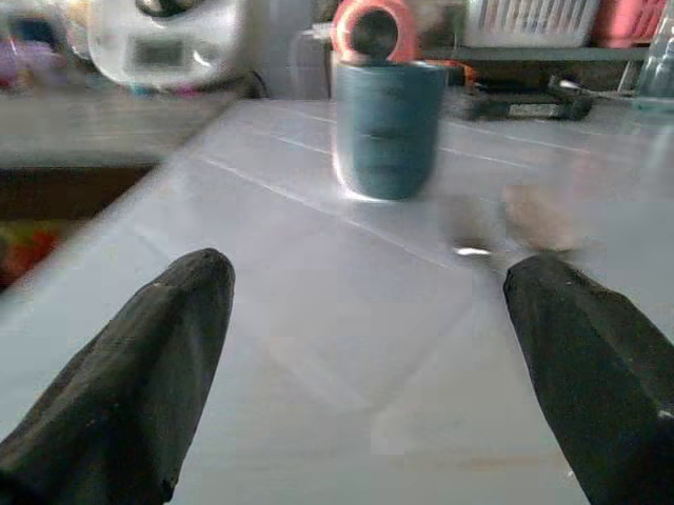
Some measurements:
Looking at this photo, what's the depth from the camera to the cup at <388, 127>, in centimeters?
Roughly 29.4cm.
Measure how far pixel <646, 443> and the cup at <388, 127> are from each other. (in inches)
Roughly 10.2in.
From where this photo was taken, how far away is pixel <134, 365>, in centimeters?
Roughly 6.0cm.
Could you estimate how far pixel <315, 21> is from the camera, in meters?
Roughly 0.914m.
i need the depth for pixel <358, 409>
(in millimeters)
Roughly 143mm.
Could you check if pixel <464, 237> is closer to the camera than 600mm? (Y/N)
Y.
